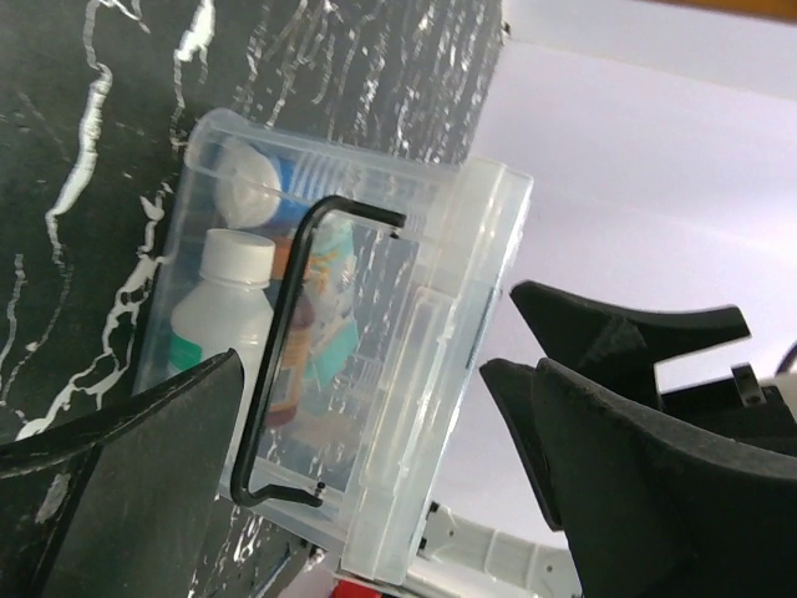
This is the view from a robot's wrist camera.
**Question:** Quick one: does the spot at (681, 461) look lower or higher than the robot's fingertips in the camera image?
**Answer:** lower

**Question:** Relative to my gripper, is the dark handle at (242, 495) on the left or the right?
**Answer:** left

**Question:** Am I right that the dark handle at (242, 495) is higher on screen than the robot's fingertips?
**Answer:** no

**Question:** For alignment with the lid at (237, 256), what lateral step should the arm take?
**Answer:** 0.061 m left

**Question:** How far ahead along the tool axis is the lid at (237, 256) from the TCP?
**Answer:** 0.061 m

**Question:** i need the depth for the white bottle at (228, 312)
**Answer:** 0.202 m

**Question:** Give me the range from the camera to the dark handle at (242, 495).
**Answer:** 0.158 m

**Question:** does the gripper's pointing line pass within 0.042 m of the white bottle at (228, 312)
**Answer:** no

